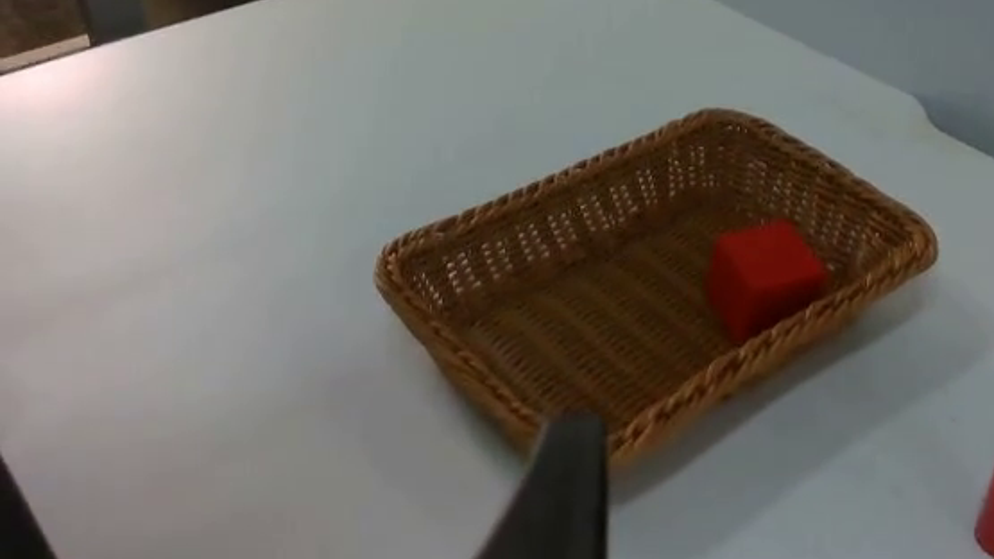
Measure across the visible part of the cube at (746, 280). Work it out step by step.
Real span ≈ 6.9 cm
Opposite edges: (709, 302), (810, 244)
Span in pixels = sqrt((810 - 709)^2 + (302 - 244)^2) = 116 px
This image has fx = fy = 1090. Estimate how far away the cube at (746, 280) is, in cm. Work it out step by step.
Depth = focal length * real span / span in pixels = 1090 * 6.9 / 116 = 64.8 cm
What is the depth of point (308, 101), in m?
0.869
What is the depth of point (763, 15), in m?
1.019
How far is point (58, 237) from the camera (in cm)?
71.6
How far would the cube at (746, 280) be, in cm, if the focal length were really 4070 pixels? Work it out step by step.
Depth = focal length * real span / span in pixels = 4070 * 6.9 / 116 = 242.1 cm
